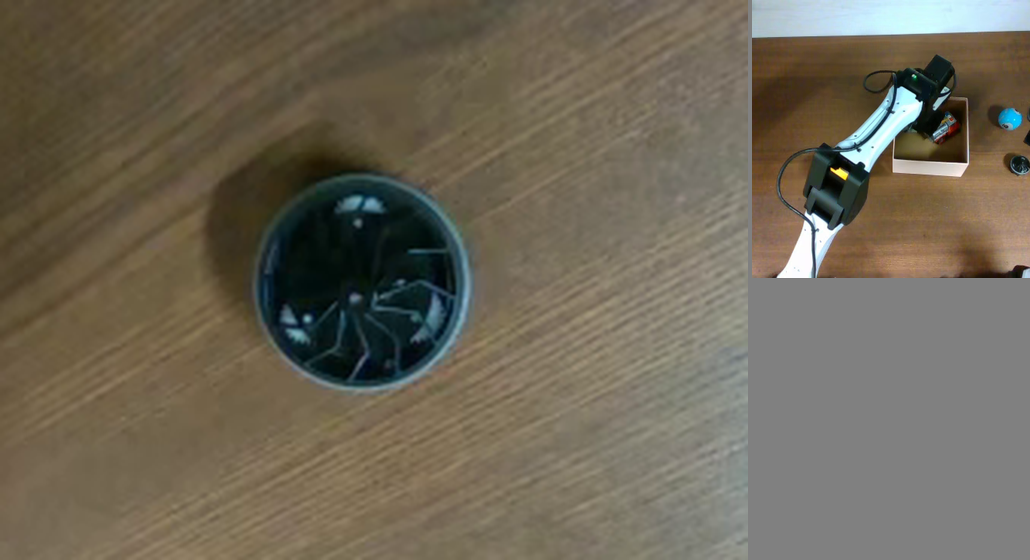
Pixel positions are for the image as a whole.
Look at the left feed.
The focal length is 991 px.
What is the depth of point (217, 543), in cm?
28.8
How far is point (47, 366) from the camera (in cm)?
28.0
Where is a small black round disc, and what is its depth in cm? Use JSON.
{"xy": [363, 281], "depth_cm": 23.8}
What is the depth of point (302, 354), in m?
0.24
